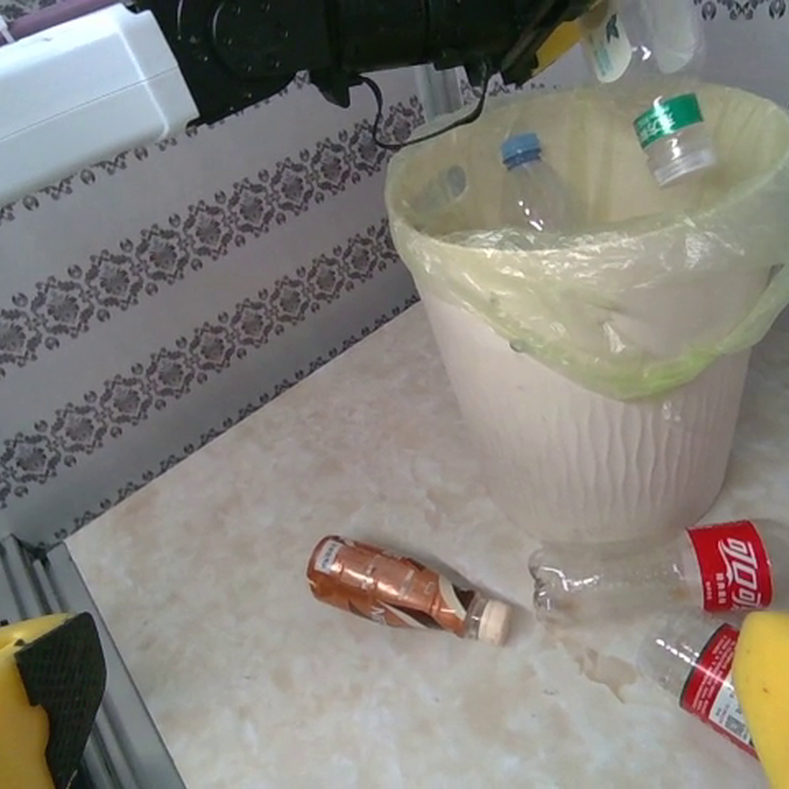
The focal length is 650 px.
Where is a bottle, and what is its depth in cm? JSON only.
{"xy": [375, 584], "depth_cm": 50.4}
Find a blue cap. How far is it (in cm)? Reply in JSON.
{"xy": [521, 147], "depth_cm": 51.5}
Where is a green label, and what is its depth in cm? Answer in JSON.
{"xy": [674, 114], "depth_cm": 39.8}
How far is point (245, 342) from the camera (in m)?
0.839
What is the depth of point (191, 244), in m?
0.744
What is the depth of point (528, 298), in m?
0.352
